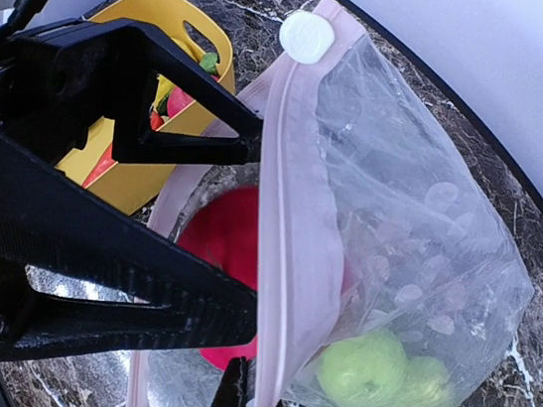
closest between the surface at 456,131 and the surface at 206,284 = surface at 206,284
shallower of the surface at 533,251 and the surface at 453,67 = surface at 533,251
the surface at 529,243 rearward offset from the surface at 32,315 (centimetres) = 26.3
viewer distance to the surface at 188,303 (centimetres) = 6.2
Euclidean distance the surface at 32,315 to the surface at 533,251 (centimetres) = 46.2
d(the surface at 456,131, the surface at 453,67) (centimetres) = 9.3
